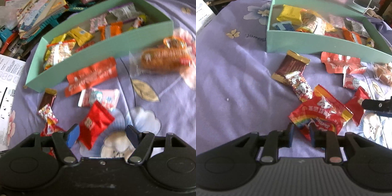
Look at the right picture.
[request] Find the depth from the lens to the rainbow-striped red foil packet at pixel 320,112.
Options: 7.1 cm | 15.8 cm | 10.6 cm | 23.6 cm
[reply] 15.8 cm
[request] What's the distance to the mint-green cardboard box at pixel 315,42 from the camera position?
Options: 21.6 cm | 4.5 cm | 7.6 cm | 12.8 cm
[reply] 21.6 cm
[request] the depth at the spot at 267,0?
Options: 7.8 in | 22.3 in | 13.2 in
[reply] 13.2 in
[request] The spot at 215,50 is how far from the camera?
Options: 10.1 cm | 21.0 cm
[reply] 21.0 cm
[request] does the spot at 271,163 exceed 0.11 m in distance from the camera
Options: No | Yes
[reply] No
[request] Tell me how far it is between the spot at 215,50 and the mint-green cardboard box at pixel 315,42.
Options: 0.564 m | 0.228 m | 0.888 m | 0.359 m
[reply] 0.228 m
